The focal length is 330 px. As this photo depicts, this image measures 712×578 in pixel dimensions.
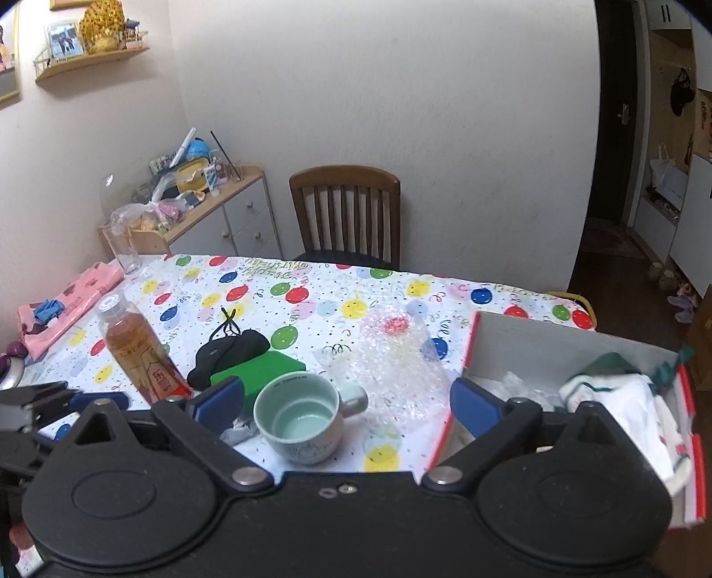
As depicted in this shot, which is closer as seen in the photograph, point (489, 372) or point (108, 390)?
point (489, 372)

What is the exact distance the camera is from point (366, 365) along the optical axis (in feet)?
1.458

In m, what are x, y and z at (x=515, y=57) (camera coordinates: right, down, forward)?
(0.539, -0.799, 0.748)

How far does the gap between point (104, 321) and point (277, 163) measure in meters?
1.099

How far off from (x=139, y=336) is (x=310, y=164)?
105.5cm

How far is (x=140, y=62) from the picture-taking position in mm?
836

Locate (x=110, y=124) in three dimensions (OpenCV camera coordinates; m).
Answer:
(-0.848, -0.636, 0.814)

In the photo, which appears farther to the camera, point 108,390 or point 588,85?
point 588,85

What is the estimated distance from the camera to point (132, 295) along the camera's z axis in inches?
26.52

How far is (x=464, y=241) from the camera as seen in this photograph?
123.0 centimetres

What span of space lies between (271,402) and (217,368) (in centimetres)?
13.3

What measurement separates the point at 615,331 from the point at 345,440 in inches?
68.53

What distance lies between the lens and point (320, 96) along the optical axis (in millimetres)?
1024

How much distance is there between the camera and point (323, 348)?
48.0 centimetres

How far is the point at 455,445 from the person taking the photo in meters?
0.325

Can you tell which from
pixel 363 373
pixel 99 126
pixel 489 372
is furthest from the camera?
pixel 99 126

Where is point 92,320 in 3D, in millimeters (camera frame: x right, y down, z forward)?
(-607, 41, 611)

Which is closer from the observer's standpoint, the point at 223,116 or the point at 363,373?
the point at 363,373

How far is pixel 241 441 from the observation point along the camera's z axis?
365 millimetres

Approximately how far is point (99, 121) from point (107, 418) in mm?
1250

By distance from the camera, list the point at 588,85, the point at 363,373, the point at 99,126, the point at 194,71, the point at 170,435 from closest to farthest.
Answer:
the point at 170,435
the point at 363,373
the point at 588,85
the point at 99,126
the point at 194,71

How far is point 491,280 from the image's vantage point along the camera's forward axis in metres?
1.299

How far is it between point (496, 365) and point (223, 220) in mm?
995
